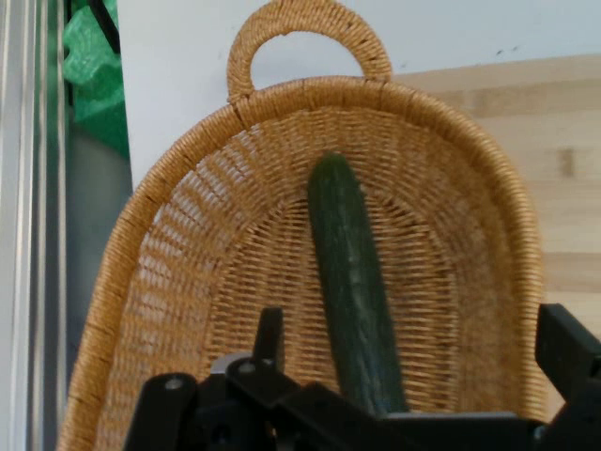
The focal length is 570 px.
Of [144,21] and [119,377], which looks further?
[144,21]

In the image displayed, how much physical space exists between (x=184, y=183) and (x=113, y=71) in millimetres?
336

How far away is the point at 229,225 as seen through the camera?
0.414 meters

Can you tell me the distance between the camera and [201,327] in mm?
400

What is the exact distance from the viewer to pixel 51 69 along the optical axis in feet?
2.251

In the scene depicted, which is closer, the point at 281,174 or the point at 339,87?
the point at 339,87

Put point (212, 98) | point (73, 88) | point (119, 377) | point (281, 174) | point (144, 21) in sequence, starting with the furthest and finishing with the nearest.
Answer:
point (73, 88) > point (144, 21) > point (212, 98) > point (281, 174) > point (119, 377)

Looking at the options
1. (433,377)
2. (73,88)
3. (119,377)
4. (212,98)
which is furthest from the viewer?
(73,88)

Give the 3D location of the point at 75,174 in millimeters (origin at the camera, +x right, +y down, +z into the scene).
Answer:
(-276, -62, 700)

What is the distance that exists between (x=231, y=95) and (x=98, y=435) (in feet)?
0.748

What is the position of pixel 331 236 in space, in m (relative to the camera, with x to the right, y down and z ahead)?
(0.019, 0.007, 0.354)

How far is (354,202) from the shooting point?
363 mm

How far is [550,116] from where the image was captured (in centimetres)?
37.5

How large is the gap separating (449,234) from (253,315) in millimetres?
143

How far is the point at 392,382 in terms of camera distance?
0.986 feet

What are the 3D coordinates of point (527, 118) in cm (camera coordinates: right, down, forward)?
(15.0, -7.0, 38.0)

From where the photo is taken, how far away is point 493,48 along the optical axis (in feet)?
1.341

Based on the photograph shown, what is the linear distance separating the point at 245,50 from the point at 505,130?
180 mm

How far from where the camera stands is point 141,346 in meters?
0.381

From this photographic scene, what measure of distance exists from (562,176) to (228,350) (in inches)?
9.66

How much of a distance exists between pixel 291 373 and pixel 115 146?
48.5cm

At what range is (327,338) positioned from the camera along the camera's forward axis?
0.368 m

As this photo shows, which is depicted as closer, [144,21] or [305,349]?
[305,349]
